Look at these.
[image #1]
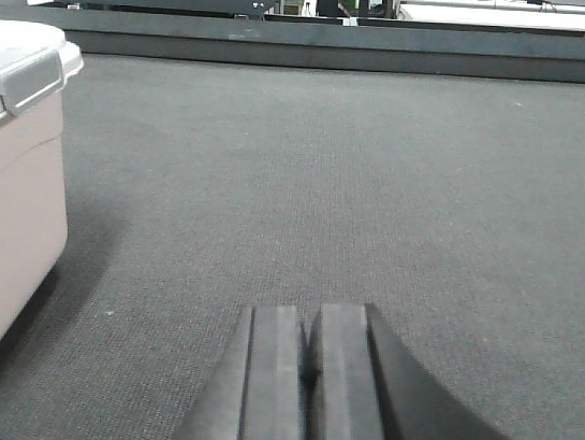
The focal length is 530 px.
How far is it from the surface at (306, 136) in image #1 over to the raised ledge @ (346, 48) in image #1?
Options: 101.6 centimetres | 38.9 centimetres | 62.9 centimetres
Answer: 38.9 centimetres
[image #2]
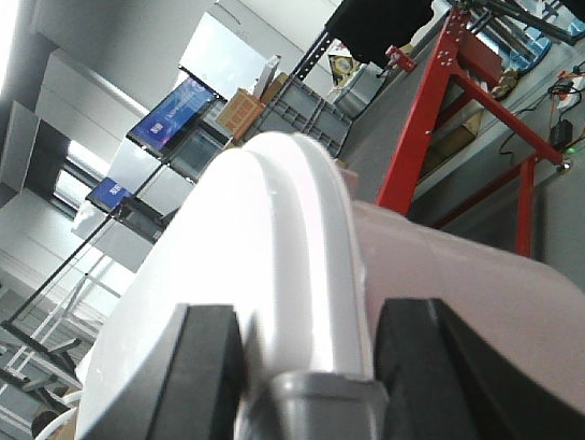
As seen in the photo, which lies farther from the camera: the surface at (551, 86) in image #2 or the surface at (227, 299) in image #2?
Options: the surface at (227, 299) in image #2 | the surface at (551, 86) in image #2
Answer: the surface at (551, 86) in image #2
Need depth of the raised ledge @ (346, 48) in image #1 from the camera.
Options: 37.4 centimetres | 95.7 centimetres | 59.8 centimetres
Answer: 95.7 centimetres
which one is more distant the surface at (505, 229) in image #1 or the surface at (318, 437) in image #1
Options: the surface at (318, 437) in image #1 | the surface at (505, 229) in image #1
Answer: the surface at (505, 229) in image #1
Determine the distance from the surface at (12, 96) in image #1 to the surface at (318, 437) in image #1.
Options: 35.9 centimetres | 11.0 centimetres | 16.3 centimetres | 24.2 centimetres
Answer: 24.2 centimetres
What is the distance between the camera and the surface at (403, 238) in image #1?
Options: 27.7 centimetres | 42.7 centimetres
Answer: 42.7 centimetres
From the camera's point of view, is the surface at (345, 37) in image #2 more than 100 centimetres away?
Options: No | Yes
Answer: Yes
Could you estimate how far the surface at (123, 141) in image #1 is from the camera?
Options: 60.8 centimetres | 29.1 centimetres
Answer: 60.8 centimetres
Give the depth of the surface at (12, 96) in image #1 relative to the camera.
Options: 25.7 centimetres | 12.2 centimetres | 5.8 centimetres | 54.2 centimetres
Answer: 25.7 centimetres
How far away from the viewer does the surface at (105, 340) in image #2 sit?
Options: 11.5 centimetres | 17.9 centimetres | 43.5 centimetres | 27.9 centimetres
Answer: 27.9 centimetres
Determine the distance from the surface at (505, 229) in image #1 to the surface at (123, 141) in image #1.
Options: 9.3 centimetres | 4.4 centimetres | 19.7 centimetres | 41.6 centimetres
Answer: 41.6 centimetres
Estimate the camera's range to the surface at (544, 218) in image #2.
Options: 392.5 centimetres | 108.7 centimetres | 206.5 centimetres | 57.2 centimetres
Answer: 206.5 centimetres
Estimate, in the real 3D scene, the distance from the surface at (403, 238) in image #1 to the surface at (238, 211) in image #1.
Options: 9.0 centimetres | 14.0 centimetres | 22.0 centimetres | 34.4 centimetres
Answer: 14.0 centimetres
